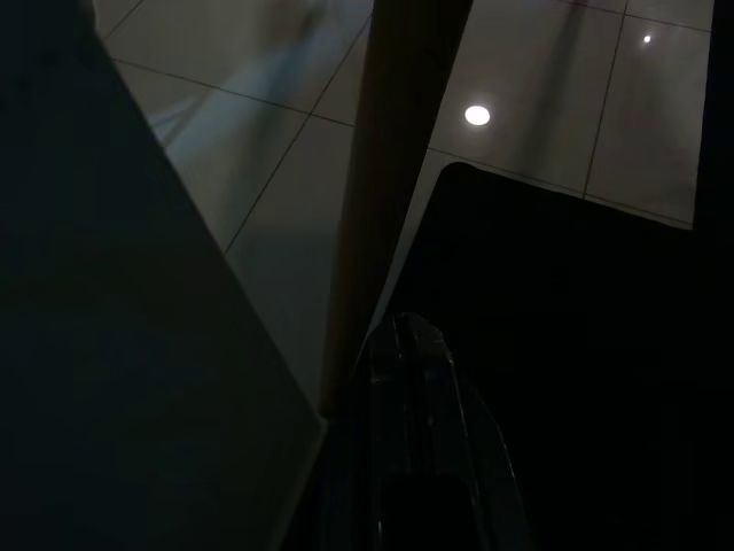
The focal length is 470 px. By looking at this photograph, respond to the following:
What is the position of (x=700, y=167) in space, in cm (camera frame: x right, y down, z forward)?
(66.7, -21.0, 92.7)

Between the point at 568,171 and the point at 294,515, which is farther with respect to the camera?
the point at 568,171

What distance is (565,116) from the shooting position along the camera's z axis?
39.41 inches

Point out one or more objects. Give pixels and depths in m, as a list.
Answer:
- table leg (384, 172): 0.258 m

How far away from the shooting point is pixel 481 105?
3.363 feet

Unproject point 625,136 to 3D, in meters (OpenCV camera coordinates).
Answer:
(0.541, -0.284, 0.969)

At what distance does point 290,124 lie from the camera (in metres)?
1.02

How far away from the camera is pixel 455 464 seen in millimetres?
68

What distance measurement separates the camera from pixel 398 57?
0.20m

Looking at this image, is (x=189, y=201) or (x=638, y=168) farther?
(x=638, y=168)

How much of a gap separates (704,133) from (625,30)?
0.34 metres

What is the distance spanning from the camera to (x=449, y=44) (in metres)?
0.19

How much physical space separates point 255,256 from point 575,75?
818mm

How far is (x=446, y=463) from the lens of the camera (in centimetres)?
6.8

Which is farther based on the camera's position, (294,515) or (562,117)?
(562,117)

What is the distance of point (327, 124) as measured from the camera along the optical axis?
101.8cm

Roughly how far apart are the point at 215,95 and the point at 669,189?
98.7cm

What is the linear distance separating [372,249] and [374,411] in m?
0.26
